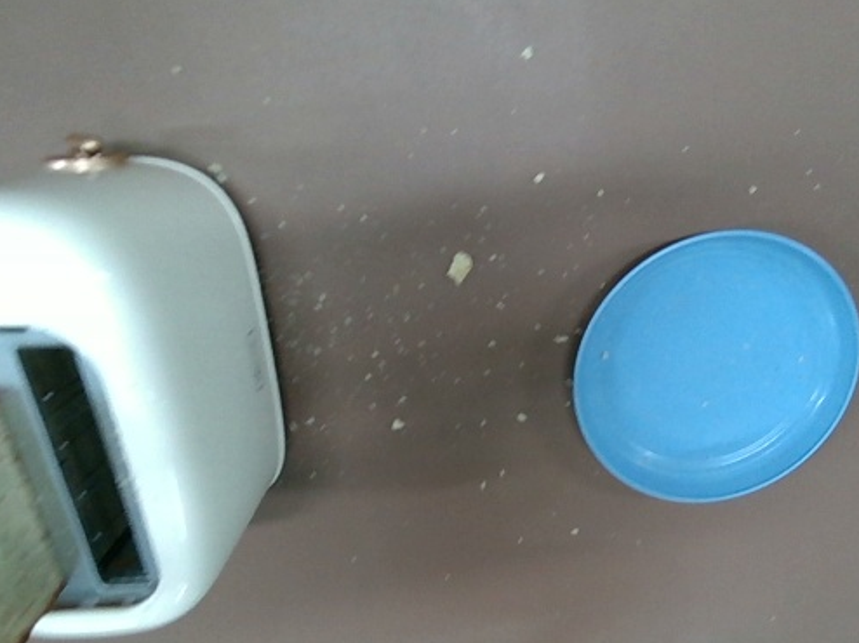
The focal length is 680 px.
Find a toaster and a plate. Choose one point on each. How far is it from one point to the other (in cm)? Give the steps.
Toaster: pixel (112, 320), depth ~ 28.1 cm
Plate: pixel (722, 355), depth ~ 46.9 cm
Offset in the image plane ~ 31.3 cm
Depth offset = 46.9 - 28.1 = 18.8 cm
Straight-line distance = sqrt(offset in the image plane**2 + depth offset**2) = sqrt(31.3**2 + 18.8**2) = 36.5 cm
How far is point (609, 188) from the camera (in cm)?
42.2
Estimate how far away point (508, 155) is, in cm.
41.0
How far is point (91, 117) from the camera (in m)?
0.39
